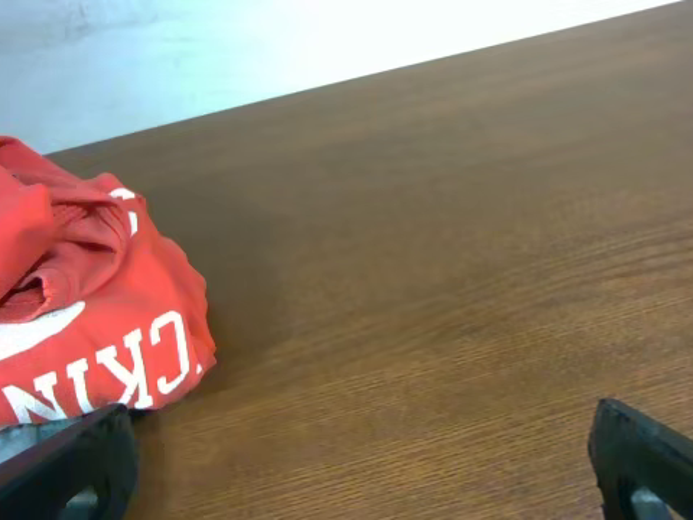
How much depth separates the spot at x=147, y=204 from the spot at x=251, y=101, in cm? 14.0
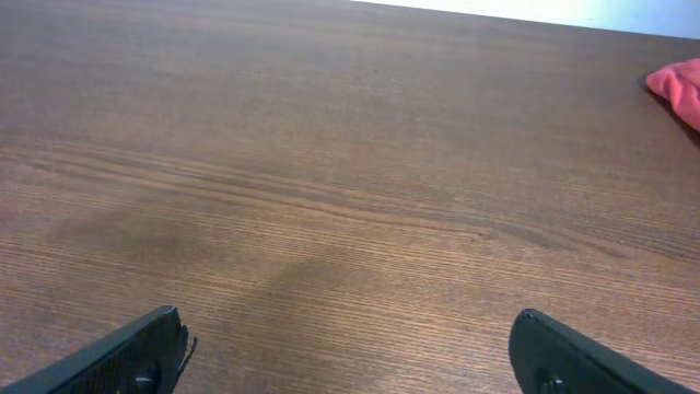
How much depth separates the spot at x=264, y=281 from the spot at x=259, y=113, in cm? 11.7
